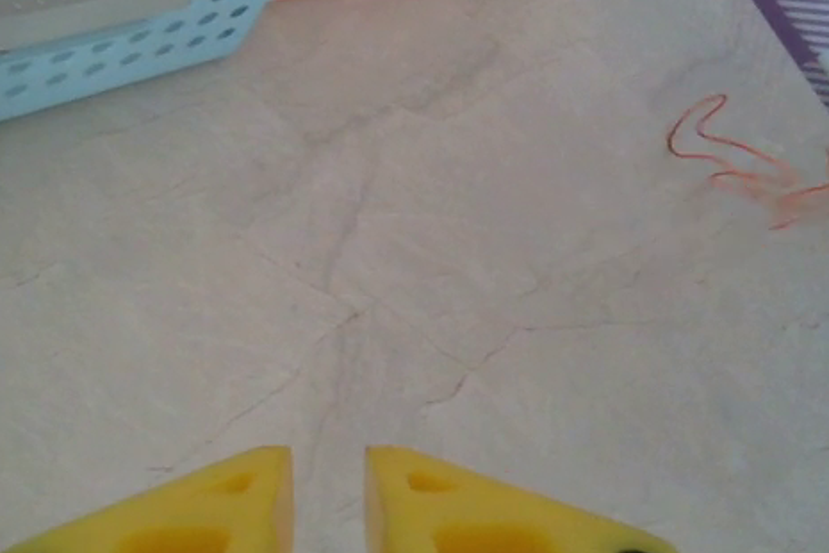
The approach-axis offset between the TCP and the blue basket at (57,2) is thirteen centimetres.
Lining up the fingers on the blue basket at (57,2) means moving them seven centimetres to the left and four centimetres up.
